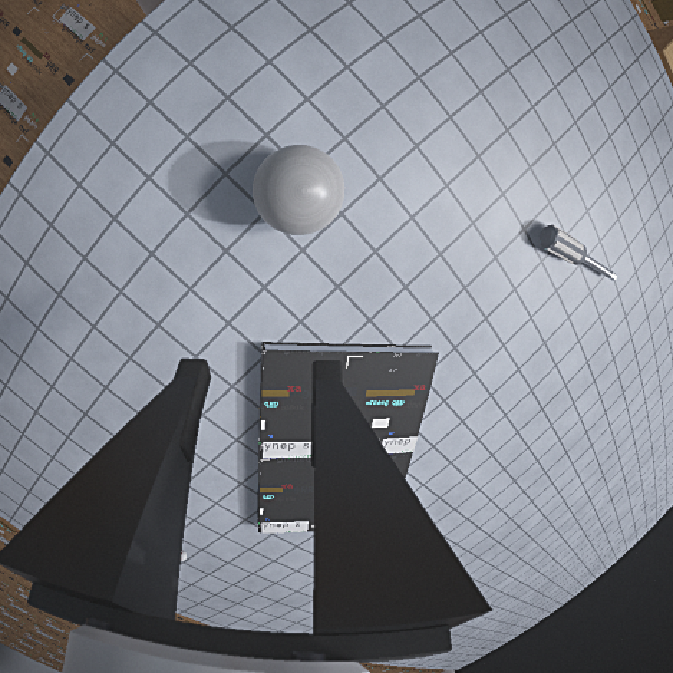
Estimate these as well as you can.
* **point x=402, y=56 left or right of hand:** right
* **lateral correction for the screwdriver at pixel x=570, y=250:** right
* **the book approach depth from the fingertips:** 10.2 cm
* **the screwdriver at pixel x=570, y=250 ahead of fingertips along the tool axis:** 17.4 cm
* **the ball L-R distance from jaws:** right by 0.8 cm
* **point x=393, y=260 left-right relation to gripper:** right
